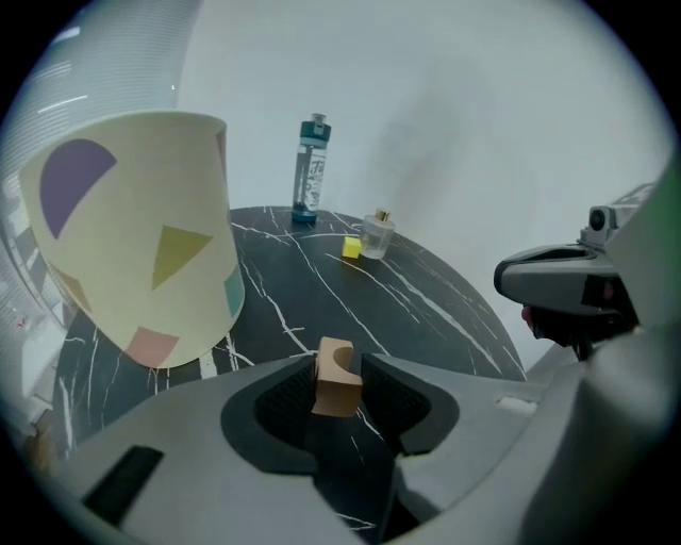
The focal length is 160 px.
The small wooden block at (337, 376) lies at roughly 10.3 centimetres from the camera.
From the look of it, pixel (445, 224) is 51.5 centimetres from the camera.
Seen from the camera, pixel (464, 331) lies at a depth of 22.0 centimetres.
The actual distance between pixel (195, 288) and pixel (445, 224) is close to 67.4 centimetres.
